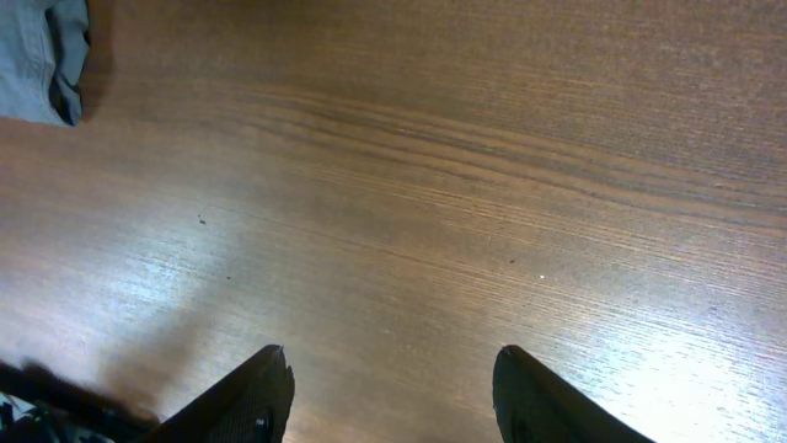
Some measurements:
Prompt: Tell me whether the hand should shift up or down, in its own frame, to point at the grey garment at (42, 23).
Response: up

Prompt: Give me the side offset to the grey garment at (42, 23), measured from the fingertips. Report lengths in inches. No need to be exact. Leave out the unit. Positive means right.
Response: -11

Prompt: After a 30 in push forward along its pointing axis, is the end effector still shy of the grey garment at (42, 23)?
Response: no

